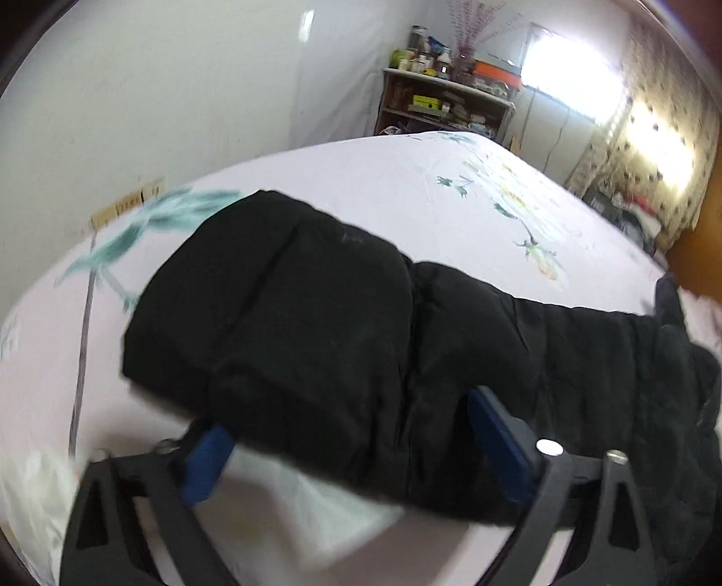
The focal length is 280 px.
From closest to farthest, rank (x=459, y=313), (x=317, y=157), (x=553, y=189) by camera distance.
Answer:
(x=459, y=313) → (x=317, y=157) → (x=553, y=189)

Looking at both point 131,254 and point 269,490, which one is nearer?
point 269,490

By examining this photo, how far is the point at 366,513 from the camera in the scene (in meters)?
0.079

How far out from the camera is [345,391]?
8.6 cm

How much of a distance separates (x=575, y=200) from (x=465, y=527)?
0.938 meters

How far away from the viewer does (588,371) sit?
0.103 meters

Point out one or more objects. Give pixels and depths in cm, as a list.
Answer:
- cluttered shelf (442,104): 115.2 cm
- bed sheet (361,180): 20.8 cm

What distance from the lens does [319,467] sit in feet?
0.271

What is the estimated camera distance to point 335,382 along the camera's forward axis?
0.087 metres

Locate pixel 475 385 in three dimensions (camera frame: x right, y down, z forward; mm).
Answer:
(45, 29, 96)

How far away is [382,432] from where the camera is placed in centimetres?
8.4

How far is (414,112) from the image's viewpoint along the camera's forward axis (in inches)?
48.64

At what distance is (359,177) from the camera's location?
21.2cm

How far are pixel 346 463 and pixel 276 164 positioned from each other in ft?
0.708

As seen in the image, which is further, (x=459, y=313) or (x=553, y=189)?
(x=553, y=189)

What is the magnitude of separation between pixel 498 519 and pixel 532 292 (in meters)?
0.170

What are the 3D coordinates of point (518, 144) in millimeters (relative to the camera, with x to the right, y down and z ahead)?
(997, -1023, 1276)

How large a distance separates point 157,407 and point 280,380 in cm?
5.8
